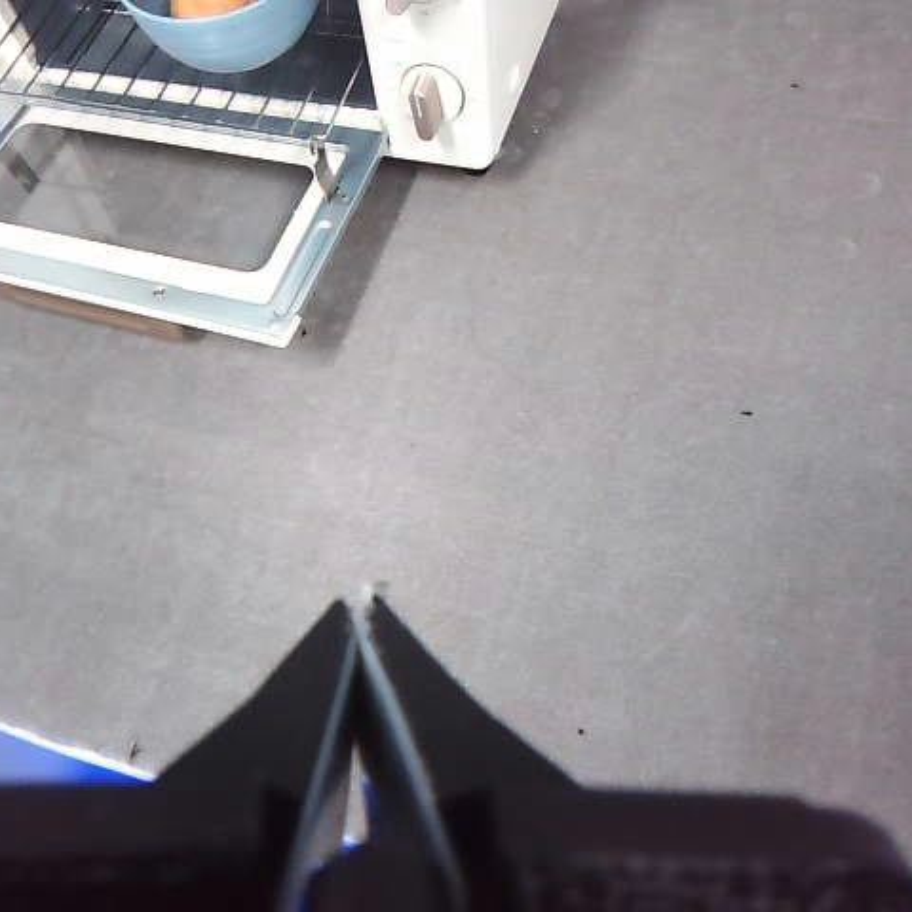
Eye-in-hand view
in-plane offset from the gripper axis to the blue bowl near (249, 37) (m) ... left: 0.060, then up: 0.113
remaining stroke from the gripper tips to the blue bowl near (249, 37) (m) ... 0.391
